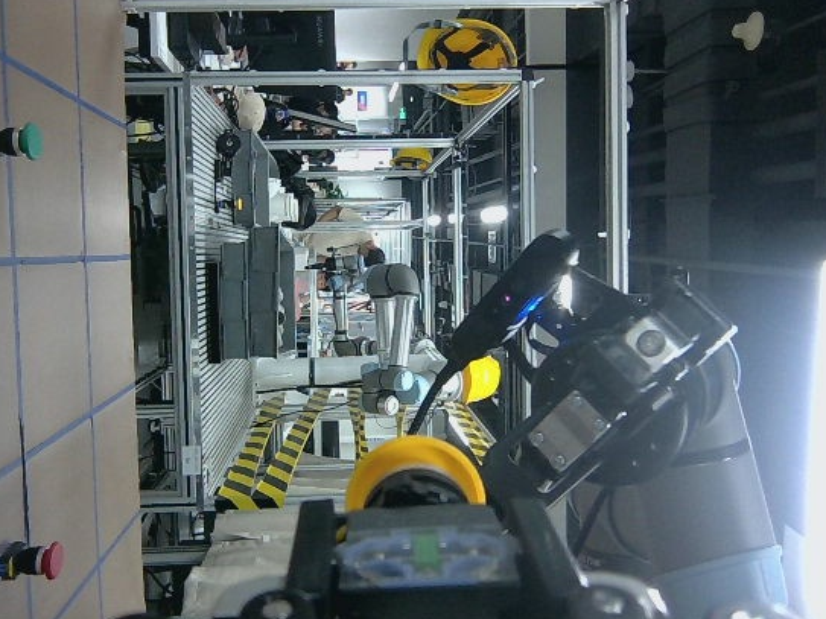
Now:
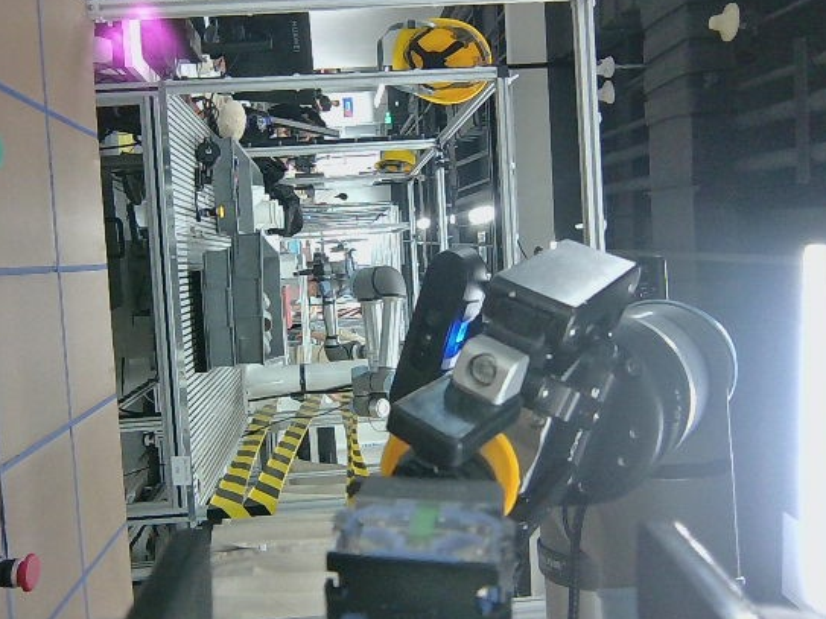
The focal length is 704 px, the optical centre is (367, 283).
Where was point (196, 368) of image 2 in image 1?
[210, 359]
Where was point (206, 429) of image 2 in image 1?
[216, 420]
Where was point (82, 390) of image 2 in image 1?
[103, 379]
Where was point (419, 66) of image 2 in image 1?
[444, 66]
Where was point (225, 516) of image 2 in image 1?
[232, 507]
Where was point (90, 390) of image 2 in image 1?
[111, 379]
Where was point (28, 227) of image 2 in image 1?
[58, 216]
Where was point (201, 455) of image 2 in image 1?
[211, 445]
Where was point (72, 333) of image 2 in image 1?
[95, 323]
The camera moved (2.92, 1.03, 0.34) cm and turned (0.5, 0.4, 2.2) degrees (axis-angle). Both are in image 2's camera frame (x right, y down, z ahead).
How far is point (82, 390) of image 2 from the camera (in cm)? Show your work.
Match in image 1: (103, 379)
Lens distortion: small
Without the rotation = (103, 379) rotated by (-0.5, -0.4, -2.2) degrees = (101, 396)
Shift in x = 101 - 82 = 19 px
Pixels from centre = 101 - 367 = -266 px
Depth = (focal length * move right - pixels from centre * move ahead) / shift = (704 * 2.92 - (-266) * 0.34) / 19 = (2055.68 - (-90.44)) / 19 = 2146.12 / 19 = 113.0 cm
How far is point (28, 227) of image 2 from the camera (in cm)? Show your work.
Match in image 1: (58, 216)
Lens distortion: small
Without the rotation = (58, 216) rotated by (-0.5, -0.4, -2.2) degrees = (50, 234)
Shift in x = 50 - 28 = 22 px
Pixels from centre = 50 - 367 = -317 px
Depth = (focal length * move right - pixels from centre * move ahead) / shift = (704 * 2.92 - (-317) * 0.34) / 22 = (2055.68 - (-107.78)) / 22 = 2163.46 / 22 = 98.3 cm
